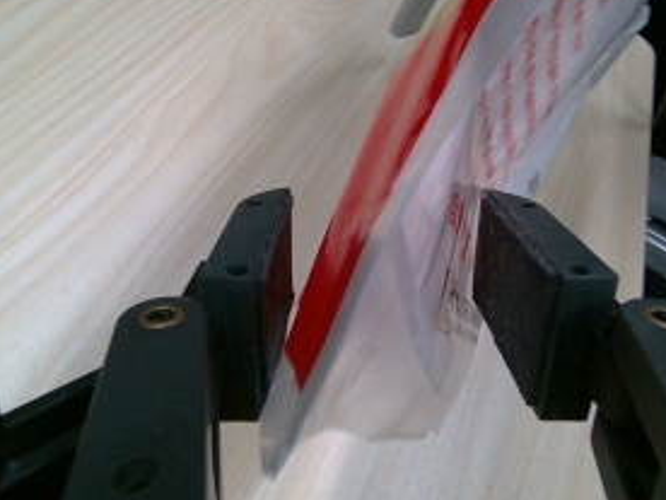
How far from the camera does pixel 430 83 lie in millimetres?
113

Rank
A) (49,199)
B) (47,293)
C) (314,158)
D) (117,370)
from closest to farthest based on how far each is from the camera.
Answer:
(117,370) < (47,293) < (49,199) < (314,158)

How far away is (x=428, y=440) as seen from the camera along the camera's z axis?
20.7 centimetres

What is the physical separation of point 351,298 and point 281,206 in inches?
0.90

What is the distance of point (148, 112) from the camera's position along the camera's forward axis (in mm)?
255

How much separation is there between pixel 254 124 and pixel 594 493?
0.755ft

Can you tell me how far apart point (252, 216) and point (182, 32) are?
0.236m

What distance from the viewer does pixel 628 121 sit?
14.81 inches

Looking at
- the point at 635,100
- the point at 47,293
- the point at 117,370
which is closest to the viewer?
the point at 117,370

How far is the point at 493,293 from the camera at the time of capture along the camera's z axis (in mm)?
104

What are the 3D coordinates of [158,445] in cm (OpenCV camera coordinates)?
(-1.8, 2.0, 5.4)

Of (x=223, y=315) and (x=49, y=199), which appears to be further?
(x=49, y=199)

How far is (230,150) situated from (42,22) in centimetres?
12.0

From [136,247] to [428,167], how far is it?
14.5 cm

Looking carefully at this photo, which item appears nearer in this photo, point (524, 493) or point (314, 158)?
point (524, 493)

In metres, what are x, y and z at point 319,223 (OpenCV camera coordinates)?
(-0.006, -0.013, 0.249)

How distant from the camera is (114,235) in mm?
216

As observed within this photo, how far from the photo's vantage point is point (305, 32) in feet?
1.066

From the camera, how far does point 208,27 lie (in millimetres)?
302

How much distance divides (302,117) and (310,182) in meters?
0.045

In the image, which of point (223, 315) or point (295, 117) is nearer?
point (223, 315)

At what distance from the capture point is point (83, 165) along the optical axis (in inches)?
9.02

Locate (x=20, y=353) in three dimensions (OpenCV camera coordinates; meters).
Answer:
(-0.107, 0.036, 0.183)
